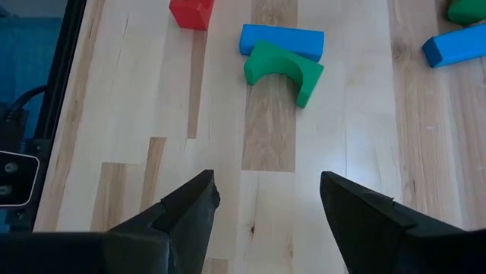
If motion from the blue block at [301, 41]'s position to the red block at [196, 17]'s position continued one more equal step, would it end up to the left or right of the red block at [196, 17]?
left
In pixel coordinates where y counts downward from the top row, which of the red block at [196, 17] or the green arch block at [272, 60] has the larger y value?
the green arch block
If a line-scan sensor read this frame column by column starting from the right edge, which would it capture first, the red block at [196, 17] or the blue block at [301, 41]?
the blue block
